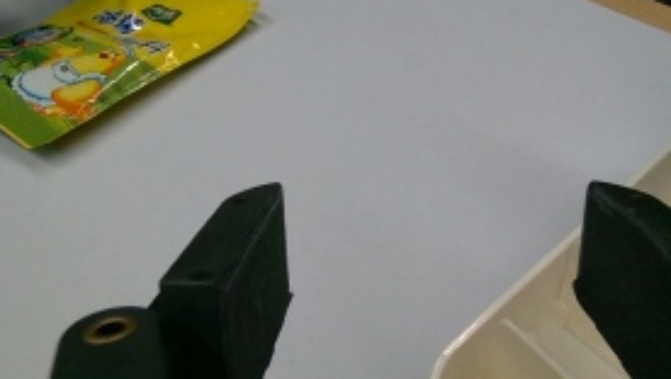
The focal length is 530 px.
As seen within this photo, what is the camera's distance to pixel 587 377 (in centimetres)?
20.9

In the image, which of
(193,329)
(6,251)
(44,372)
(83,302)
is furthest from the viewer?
(6,251)

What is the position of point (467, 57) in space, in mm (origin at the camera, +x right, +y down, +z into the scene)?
(98, -97, 379)

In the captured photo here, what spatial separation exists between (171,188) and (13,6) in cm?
30.7

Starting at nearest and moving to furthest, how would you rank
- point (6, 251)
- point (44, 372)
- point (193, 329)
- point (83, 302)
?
point (193, 329) < point (44, 372) < point (83, 302) < point (6, 251)

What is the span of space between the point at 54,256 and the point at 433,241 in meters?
0.199

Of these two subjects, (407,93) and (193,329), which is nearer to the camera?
(193,329)

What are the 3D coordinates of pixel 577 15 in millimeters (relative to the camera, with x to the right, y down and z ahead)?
(194, -140, 404)

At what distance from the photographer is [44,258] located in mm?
292

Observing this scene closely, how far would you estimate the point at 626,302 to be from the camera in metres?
0.080

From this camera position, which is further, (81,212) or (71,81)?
(71,81)

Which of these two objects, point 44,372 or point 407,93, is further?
point 407,93

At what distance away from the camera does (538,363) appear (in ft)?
0.518

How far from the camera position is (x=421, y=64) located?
14.88 inches

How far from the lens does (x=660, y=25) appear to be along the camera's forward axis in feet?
1.338

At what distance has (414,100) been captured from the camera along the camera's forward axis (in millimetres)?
350

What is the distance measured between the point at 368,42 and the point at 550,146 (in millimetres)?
166

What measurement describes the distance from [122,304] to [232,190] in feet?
0.271

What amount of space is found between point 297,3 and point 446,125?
0.651 ft

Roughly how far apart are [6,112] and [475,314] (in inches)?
12.24

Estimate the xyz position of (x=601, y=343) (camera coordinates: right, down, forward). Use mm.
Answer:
(113, 65, 214)

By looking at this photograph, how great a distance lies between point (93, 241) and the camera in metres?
0.296

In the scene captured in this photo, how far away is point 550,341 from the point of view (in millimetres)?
219
